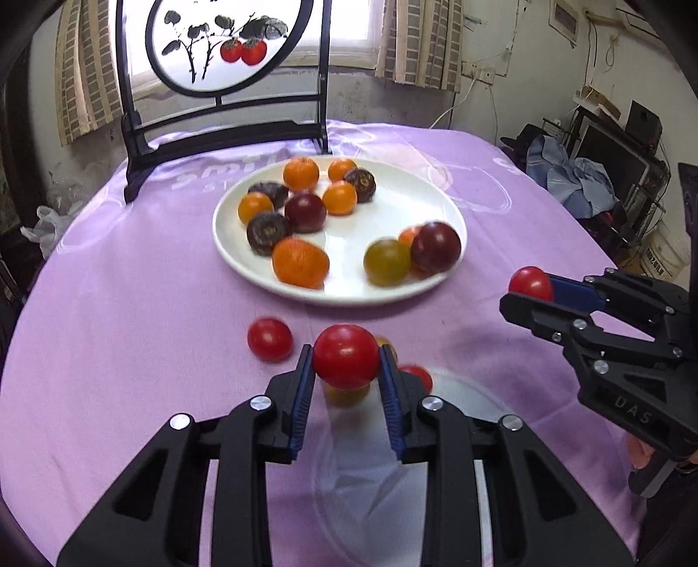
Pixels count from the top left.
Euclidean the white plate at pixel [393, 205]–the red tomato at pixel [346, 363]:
25 cm
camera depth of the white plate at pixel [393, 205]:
31 cm
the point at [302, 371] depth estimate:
10 cm
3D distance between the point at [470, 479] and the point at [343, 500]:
11 cm
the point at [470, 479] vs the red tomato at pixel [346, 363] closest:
the point at [470, 479]
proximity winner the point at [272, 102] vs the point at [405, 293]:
the point at [405, 293]
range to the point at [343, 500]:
12 cm
